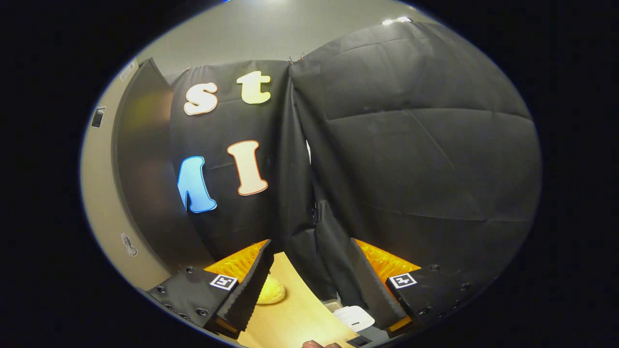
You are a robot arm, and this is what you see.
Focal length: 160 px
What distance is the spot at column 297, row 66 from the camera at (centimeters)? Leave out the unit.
73.7
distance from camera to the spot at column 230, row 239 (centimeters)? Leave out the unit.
68.5
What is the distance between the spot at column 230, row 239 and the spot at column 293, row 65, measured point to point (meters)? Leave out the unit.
1.263
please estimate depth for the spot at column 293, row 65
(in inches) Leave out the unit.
30.2
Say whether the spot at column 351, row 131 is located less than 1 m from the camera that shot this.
Yes
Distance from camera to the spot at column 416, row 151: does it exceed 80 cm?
No
